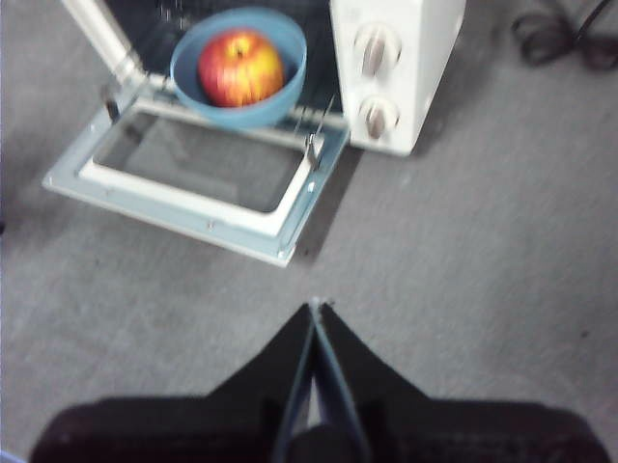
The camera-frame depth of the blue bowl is 15.0 inches.
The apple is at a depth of 14.1 inches.
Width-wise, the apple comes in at 2.7 inches.
